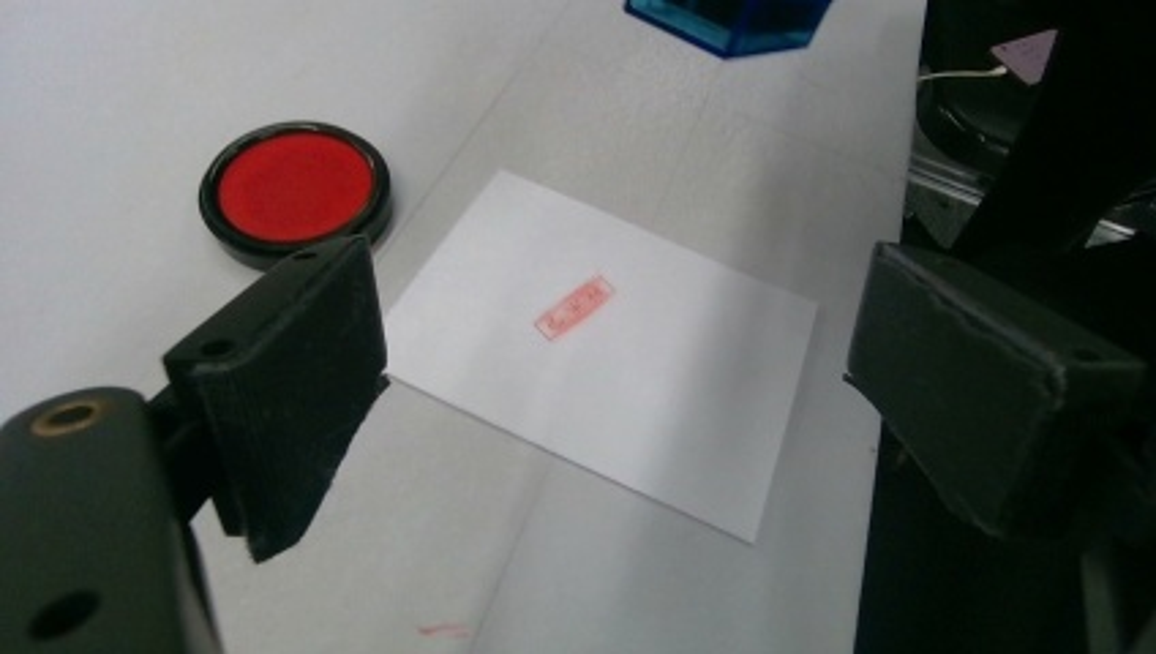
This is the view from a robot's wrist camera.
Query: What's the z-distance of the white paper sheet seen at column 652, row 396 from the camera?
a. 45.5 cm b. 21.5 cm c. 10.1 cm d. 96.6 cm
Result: b.
